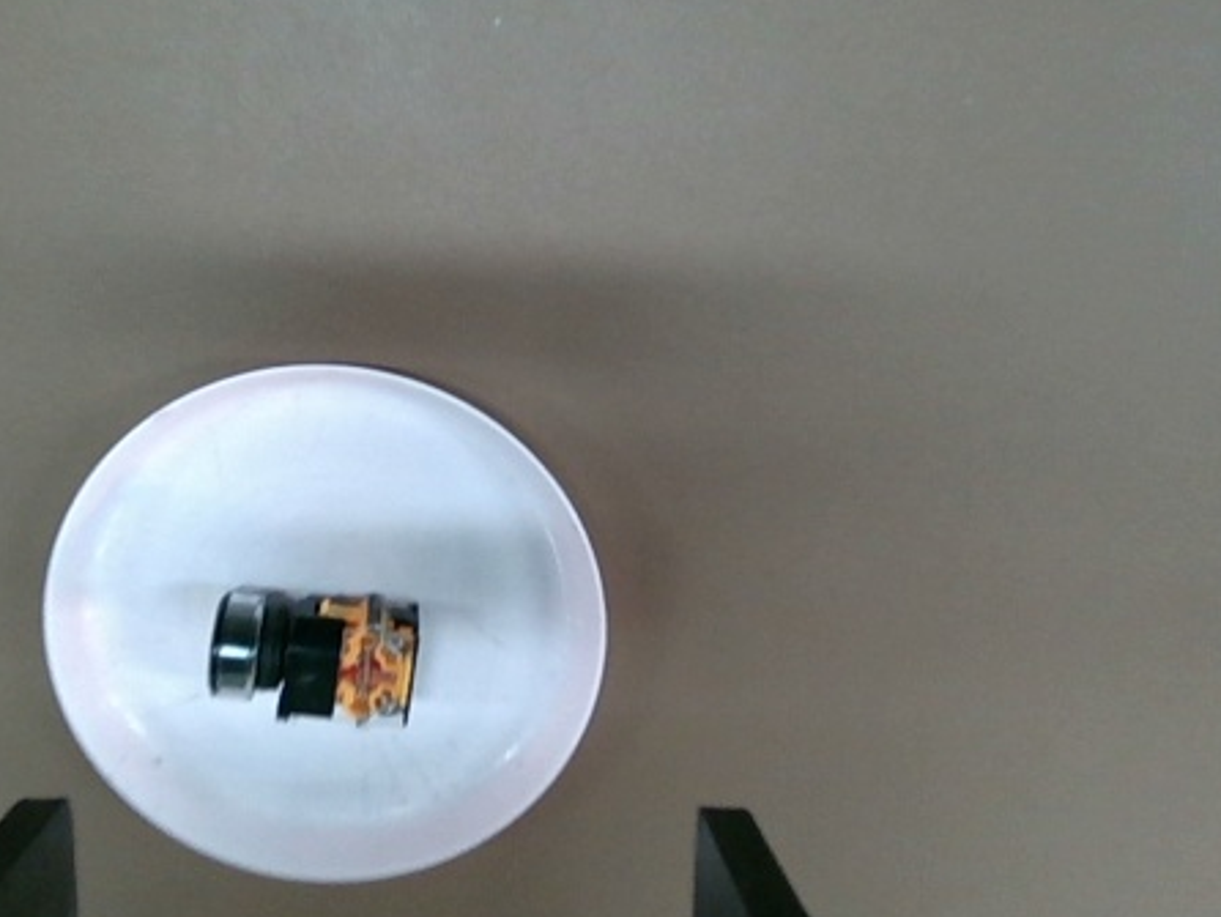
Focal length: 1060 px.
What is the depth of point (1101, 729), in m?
0.380
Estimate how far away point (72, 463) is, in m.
0.355
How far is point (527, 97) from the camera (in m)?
0.326
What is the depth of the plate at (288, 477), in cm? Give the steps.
Real size: about 18.4 cm
Edges: (45, 622), (603, 622)
Apparent size = 603 - 45 = 558 px
Depth = focal length * real size / apparent size = 1060 * 18.4 / 558 = 35.0 cm
